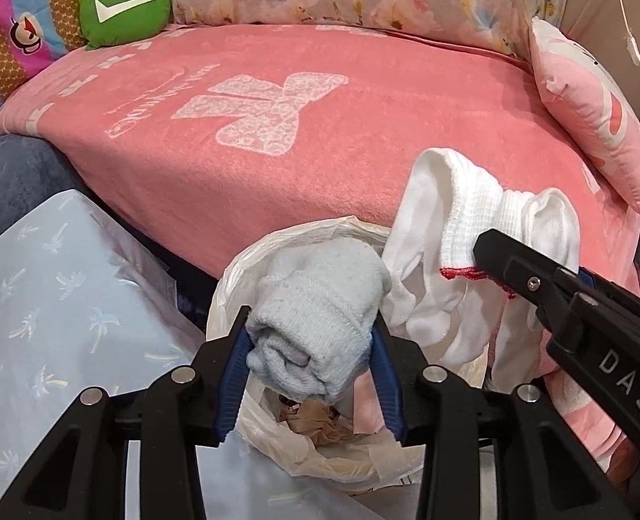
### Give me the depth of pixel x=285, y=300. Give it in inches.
Estimated at 3.7 inches.

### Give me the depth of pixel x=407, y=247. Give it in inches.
Estimated at 5.8 inches.

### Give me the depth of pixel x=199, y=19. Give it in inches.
Estimated at 32.2 inches.

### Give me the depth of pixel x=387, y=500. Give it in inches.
Estimated at 10.8 inches.

